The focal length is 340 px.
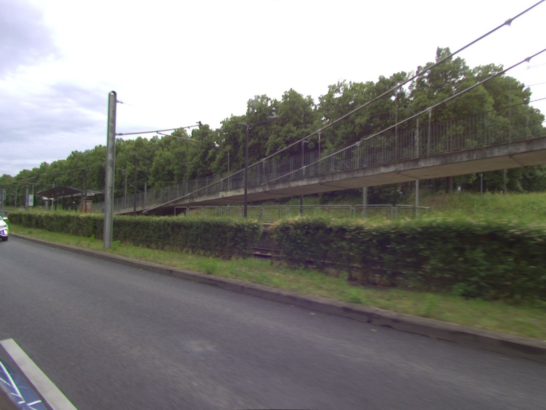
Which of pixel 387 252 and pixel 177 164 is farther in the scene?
pixel 177 164

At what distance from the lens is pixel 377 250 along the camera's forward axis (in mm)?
7021

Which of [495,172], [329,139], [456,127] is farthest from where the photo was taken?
[329,139]

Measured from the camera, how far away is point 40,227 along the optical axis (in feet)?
84.4

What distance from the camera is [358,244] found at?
7039 mm

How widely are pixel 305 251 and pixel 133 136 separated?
29.0ft

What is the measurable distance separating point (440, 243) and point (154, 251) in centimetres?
1017

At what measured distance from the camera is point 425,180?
50.5 feet

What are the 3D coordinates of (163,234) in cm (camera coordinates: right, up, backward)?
(-397, -103, -1245)

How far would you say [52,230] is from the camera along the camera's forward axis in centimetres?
2251

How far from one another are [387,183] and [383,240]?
10.3m

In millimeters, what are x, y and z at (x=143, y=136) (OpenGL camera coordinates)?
(-5071, 2593, -13326)

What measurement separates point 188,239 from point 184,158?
196 feet

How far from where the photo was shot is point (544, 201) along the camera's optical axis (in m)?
29.0

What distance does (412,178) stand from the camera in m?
14.6

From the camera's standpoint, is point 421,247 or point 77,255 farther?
point 77,255

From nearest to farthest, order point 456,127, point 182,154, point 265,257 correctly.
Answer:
point 265,257
point 456,127
point 182,154

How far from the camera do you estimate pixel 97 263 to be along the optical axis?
1028cm

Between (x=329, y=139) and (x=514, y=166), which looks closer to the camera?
(x=514, y=166)

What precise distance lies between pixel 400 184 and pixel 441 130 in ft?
73.9

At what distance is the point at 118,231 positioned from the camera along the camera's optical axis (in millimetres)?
15610

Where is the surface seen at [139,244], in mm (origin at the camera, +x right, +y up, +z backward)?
(-5352, -1533, -13744)

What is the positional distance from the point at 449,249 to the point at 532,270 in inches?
46.7
